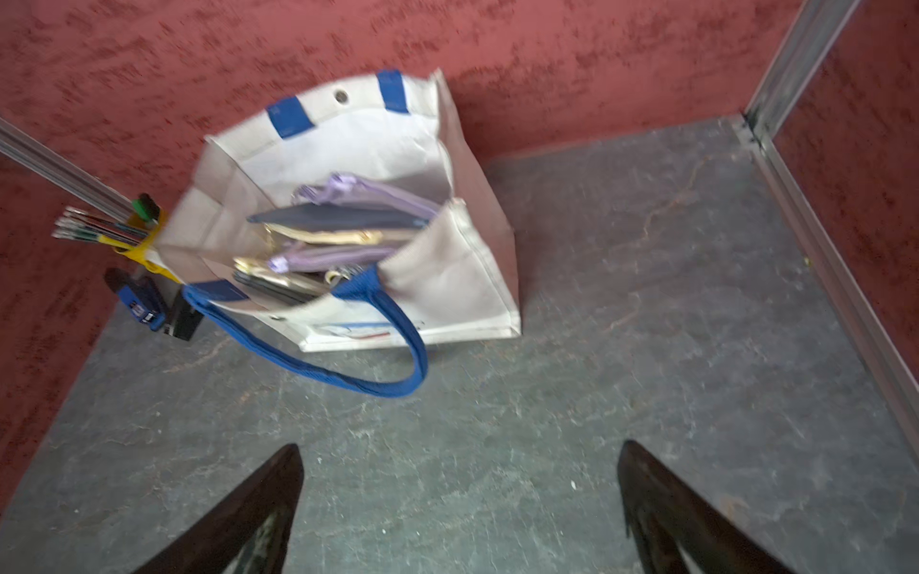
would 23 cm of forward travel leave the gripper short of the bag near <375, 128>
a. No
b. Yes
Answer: b. Yes
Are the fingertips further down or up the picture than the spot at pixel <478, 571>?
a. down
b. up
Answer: b. up
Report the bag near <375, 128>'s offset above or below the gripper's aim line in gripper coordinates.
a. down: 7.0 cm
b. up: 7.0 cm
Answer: b. up: 7.0 cm
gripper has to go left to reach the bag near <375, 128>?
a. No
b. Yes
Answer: b. Yes
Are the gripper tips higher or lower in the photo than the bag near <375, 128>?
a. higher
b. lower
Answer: b. lower
